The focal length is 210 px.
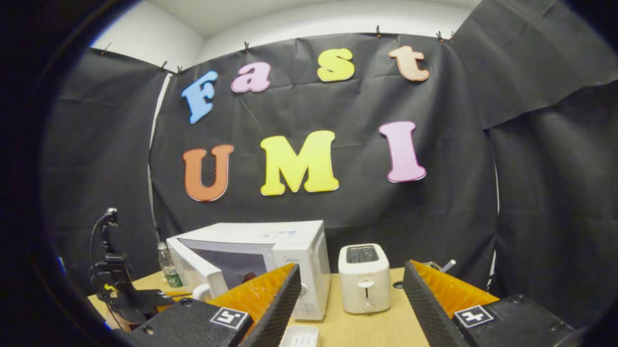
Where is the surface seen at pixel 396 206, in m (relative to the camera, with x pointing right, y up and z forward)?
(0.366, -0.157, 0.814)

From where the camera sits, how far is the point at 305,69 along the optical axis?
1.02m

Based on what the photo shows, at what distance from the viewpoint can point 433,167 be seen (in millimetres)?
793

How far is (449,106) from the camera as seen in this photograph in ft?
2.64

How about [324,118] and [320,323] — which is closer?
[320,323]

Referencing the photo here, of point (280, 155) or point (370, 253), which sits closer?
point (370, 253)

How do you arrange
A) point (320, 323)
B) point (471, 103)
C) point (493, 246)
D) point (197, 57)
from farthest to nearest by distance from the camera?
1. point (197, 57)
2. point (471, 103)
3. point (493, 246)
4. point (320, 323)

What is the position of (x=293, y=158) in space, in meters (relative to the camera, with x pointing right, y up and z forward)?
(-0.074, 0.076, 0.951)

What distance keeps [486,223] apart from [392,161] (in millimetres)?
579

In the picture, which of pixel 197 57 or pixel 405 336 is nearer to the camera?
pixel 405 336

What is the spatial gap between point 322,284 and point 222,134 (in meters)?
0.90

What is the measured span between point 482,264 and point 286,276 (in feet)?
3.55

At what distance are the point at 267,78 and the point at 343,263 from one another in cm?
107.2

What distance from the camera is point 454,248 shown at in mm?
714

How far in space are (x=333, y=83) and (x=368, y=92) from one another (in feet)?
0.61

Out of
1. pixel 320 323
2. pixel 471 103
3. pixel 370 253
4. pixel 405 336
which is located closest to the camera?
pixel 405 336

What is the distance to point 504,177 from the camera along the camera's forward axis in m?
0.60

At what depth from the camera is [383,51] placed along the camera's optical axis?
0.94 metres

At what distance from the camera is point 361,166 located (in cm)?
87.4

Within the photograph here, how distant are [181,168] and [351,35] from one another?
130.6cm

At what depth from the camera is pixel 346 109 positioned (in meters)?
0.94

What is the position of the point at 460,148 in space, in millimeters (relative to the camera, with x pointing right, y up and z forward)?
(683, 143, 765)

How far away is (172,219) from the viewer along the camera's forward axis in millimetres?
923
